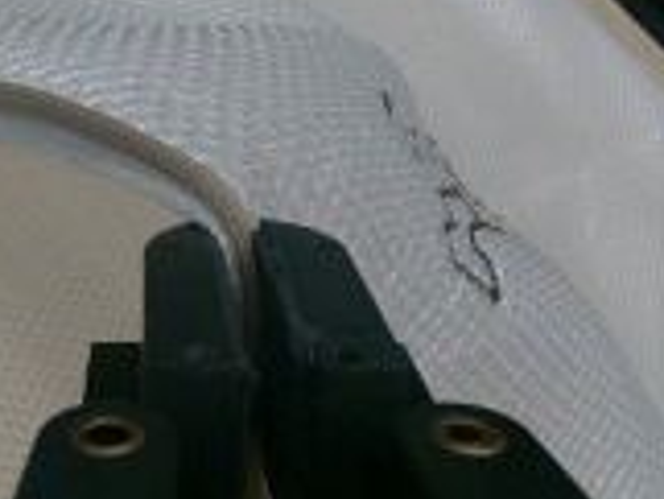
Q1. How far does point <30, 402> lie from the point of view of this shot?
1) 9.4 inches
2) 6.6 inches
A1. 1

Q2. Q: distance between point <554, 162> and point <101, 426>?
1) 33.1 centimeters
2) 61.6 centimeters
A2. 1

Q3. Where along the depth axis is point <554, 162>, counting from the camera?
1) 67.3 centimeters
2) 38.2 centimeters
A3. 2

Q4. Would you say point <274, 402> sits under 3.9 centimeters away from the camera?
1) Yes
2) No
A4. 2

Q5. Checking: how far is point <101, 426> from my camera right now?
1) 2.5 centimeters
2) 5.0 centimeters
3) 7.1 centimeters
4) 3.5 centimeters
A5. 3

